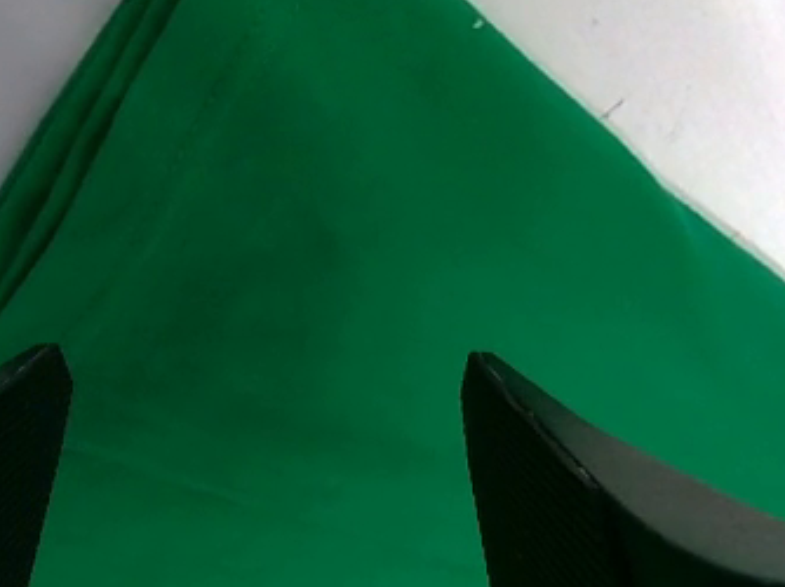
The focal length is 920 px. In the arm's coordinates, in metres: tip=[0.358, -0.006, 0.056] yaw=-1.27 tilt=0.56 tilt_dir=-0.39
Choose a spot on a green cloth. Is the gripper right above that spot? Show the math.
Green cloth: pixel (302, 189)
Where the gripper would land: (183, 246)
Gap right in the picture ≈ 0.025 m
Gap up in the picture ≈ 0.009 m
Picture right, in the arm's axes = (cos(yaw), sin(yaw)) = (cos(-1.27), sin(-1.27)) = (0.296, -0.955)
Picture up, in the arm's axes = (-sin(yaw), cos(yaw)) = (0.955, 0.296)
Move = gap right × picture right + gap up × picture up = 0.025 × (0.296, -0.955) + 0.009 × (0.955, 0.296) = (0.016, -0.021) m
Target = tip + move = (0.358, -0.006) + (0.016, -0.021) = (0.374, -0.027) m
Distance to move = √(0.016² + (-0.021)²) = 0.026 m
Lined up (within 0.02 m)? 0.026 ≥ 0.02, so no
